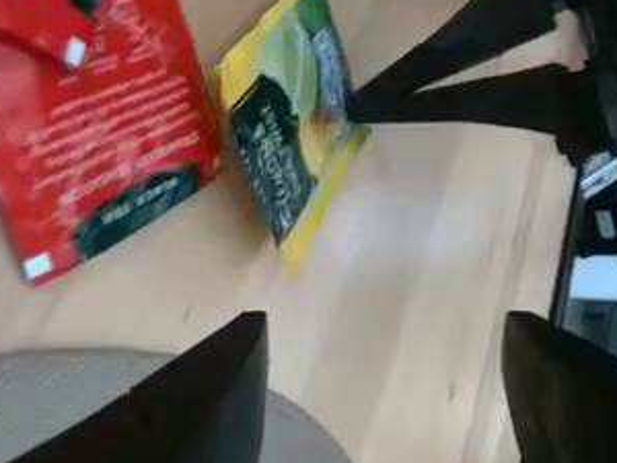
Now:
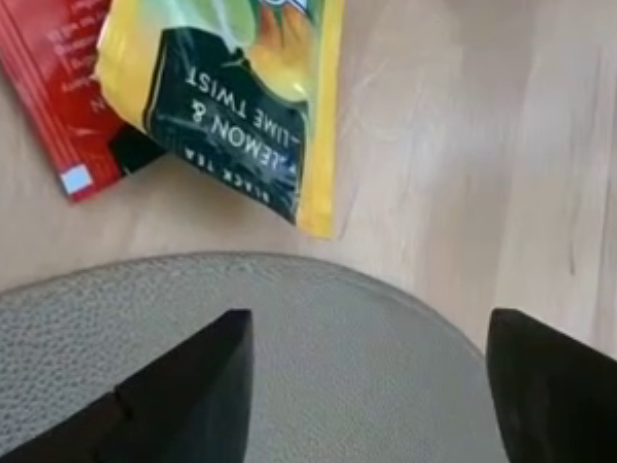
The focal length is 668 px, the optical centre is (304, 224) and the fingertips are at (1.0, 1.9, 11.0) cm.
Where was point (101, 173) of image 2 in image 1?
[61, 261]
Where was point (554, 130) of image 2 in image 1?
[459, 253]
